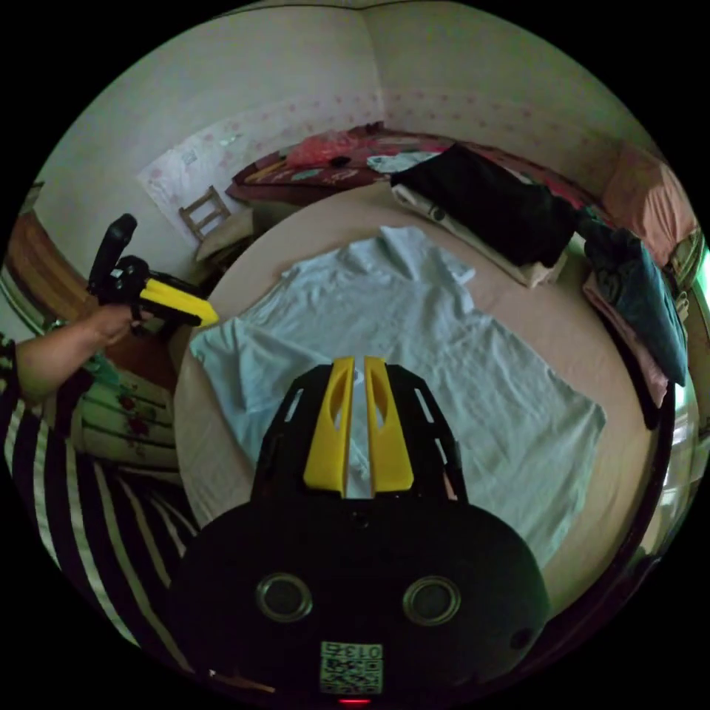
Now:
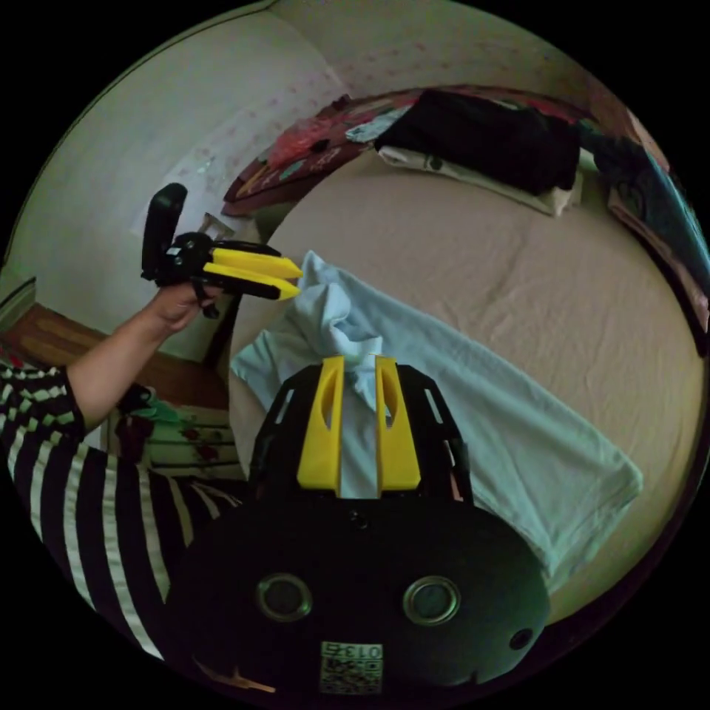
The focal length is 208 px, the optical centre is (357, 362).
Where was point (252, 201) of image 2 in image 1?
[258, 190]
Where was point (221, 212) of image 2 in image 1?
[225, 191]
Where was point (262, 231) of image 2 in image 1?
[256, 224]
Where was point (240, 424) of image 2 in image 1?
[184, 407]
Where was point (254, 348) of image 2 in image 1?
[220, 332]
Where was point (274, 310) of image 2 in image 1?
[248, 301]
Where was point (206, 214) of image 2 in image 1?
[211, 187]
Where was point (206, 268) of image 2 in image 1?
moved
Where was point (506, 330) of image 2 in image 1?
[459, 374]
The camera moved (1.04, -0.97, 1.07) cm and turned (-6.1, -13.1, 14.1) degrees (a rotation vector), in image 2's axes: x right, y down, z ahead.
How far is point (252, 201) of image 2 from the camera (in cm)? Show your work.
Same point in image 1: (258, 190)
Lens distortion: too large to triangulate
Estimated depth ≈ 100.0 cm
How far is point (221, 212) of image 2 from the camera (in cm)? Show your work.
Same point in image 1: (225, 191)
Lens distortion: too large to triangulate
Estimated depth ≈ 116.2 cm
